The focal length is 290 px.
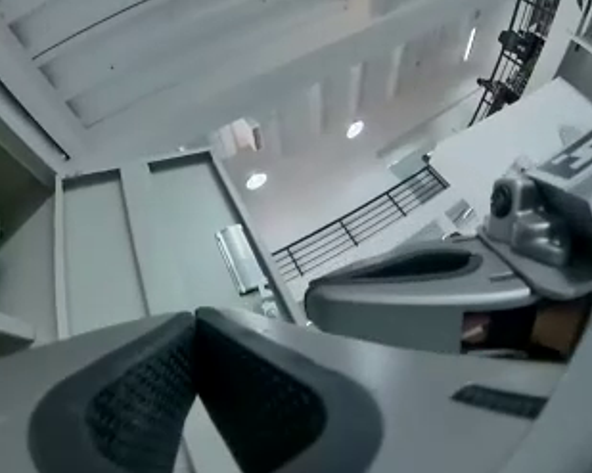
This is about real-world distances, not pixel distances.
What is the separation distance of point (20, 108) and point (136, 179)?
42.94 inches

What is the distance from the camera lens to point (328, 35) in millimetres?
1379

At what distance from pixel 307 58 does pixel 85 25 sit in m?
1.127

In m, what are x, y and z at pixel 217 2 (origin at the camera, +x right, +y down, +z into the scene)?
(-0.307, -1.108, 1.059)

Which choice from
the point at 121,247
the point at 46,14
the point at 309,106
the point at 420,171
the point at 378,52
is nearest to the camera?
the point at 121,247

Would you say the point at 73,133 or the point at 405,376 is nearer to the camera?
the point at 405,376

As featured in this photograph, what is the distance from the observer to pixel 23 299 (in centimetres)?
26.2

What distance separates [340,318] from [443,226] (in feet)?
26.619

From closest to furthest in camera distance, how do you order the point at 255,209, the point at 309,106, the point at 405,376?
the point at 405,376
the point at 309,106
the point at 255,209

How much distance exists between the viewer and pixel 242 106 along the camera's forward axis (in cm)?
139.3

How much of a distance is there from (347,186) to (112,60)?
6623mm

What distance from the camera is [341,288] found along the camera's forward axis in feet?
0.500

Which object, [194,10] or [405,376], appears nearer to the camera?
[405,376]

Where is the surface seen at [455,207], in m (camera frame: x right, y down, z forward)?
(4.044, -0.568, 7.479)

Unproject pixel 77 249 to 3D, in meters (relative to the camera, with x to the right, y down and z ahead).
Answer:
(-0.267, 0.031, 0.301)

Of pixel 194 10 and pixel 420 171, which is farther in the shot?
pixel 420 171

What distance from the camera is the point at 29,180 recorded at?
0.290 m

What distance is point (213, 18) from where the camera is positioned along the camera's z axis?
1.113m

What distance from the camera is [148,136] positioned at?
4.051 feet

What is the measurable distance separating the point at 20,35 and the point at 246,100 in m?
1.162

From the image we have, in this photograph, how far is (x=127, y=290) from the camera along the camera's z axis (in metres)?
0.302

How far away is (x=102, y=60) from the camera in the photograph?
3.179ft

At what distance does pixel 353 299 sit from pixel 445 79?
8.145m
